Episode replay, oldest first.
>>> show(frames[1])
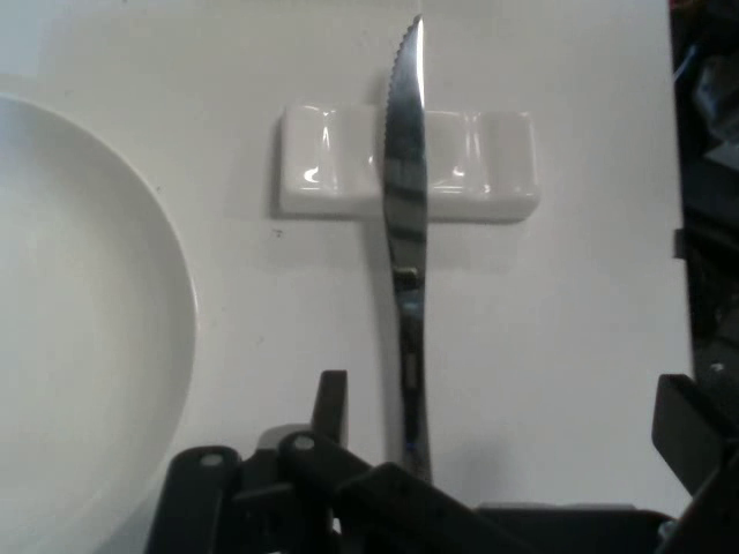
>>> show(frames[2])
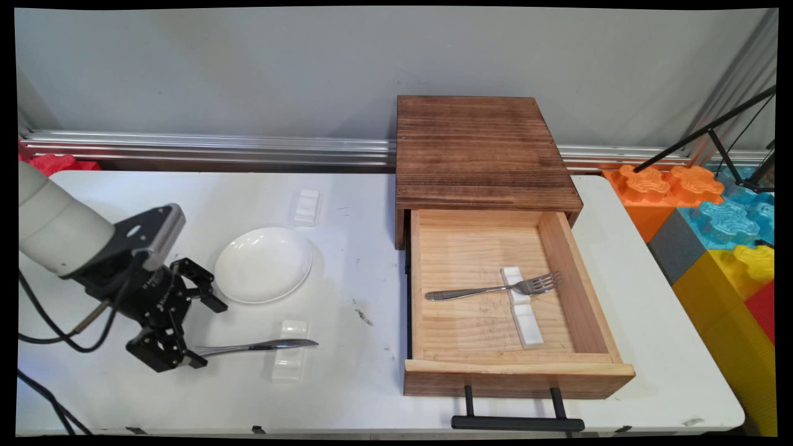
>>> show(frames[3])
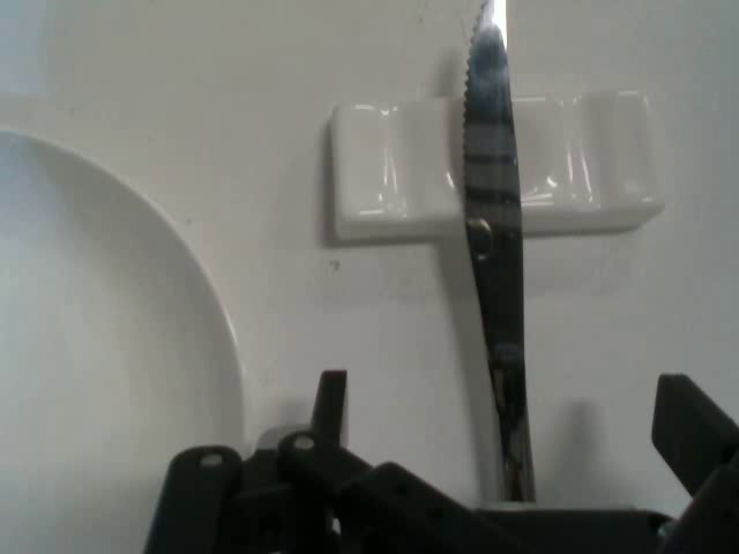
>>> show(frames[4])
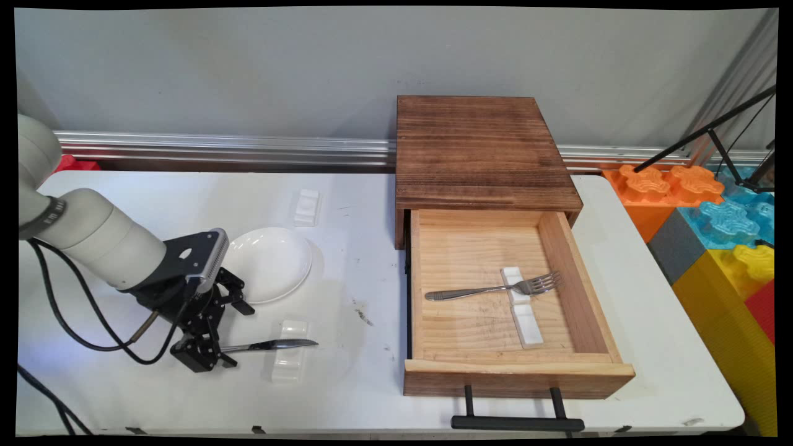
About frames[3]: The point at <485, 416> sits 8.5 inches from the camera.
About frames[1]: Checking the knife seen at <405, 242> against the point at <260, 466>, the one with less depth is the point at <260, 466>.
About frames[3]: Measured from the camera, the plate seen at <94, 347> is 8.3 inches away.
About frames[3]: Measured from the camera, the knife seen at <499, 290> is 8.3 inches away.
